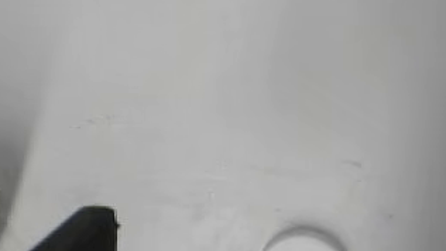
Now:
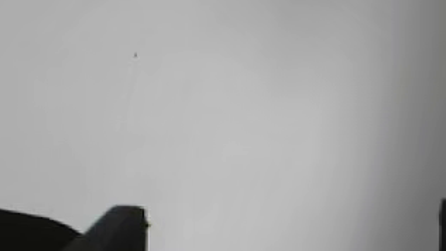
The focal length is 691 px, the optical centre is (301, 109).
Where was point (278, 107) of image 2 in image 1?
out of view
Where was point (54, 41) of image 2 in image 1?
out of view
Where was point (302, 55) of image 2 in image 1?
out of view
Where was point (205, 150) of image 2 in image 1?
out of view
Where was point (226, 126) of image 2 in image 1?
out of view
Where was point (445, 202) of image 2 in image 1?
on the gripper
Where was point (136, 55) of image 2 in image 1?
out of view
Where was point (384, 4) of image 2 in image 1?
out of view
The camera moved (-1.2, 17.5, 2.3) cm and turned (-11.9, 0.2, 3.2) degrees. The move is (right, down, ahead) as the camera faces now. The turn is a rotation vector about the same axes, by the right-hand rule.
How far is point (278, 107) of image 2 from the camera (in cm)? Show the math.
Match in image 1: out of view, so can't triangulate
Depth ≈ 31.8 cm
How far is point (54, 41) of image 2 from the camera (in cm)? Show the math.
Match in image 1: out of view, so can't triangulate
Depth ≈ 31.5 cm
